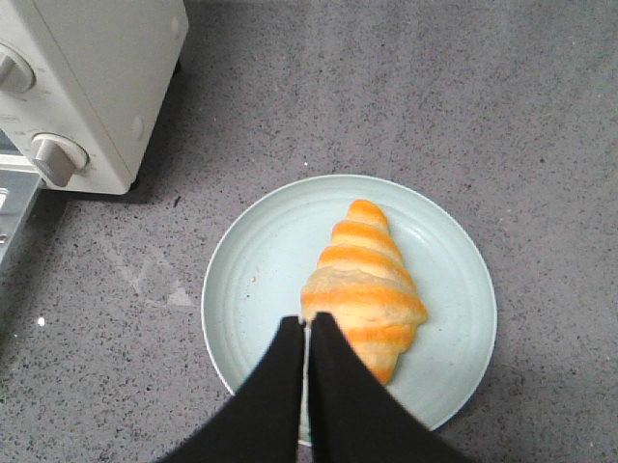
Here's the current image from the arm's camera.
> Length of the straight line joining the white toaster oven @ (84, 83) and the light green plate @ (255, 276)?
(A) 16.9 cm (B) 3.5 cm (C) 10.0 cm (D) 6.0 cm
(A) 16.9 cm
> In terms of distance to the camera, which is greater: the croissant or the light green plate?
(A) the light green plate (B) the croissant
(A) the light green plate
